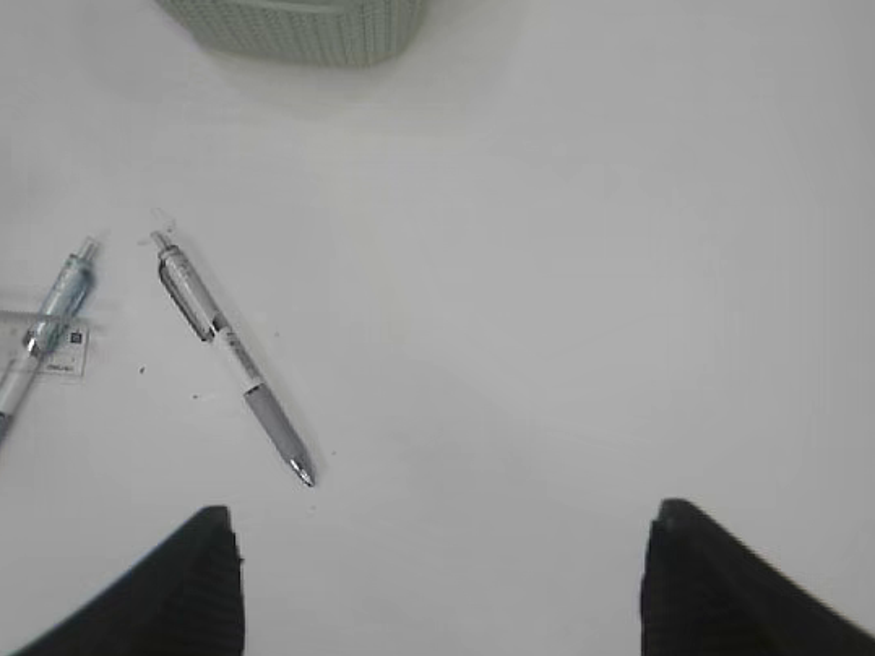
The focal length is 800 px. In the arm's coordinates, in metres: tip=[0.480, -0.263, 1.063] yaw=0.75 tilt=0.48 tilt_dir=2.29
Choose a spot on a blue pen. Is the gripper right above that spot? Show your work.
Blue pen: pixel (13, 382)
Going straight down, the gripper lands at: (417, 439)
Gap right in the image ≈ -0.196 m
Gap up in the image ≈ 0.029 m
Image right, in the arm's axes = (cos(yaw), sin(yaw)) = (cos(0.75), sin(0.75)) = (0.732, 0.682)
Image up, in the arm's axes = (-sin(yaw), cos(yaw)) = (-0.682, 0.732)
Move = gap right × image right + gap up × image up = -0.196 × (0.732, 0.682) + 0.029 × (-0.682, 0.732) = (-0.163, -0.112) m
New position = tip + move = (0.480, -0.263) + (-0.163, -0.112) = (0.317, -0.375) m
Distance to move = √((-0.163)² + (-0.112)²) = 0.198 m
Lined up (within 0.02 m)? 0.198 ≥ 0.02, so no
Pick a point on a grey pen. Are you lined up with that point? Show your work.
Grey pen: pixel (234, 359)
Going straight down, the gripper lands at: (417, 439)
Gap right in the image ≈ -0.090 m
Gap up in the image ≈ 0.040 m
Image right, in the arm's axes = (cos(yaw), sin(yaw)) = (cos(0.75), sin(0.75)) = (0.732, 0.682)
Image up, in the arm's axes = (-sin(yaw), cos(yaw)) = (-0.682, 0.732)
Move = gap right × image right + gap up × image up = -0.090 × (0.732, 0.682) + 0.040 × (-0.682, 0.732) = (-0.093, -0.032) m
New position = tip + move = (0.480, -0.263) + (-0.093, -0.032) = (0.387, -0.295) m
Distance to move = √((-0.093)² + (-0.032)²) = 0.098 m
Lined up (within 0.02 m)? 0.098 ≥ 0.02, so no
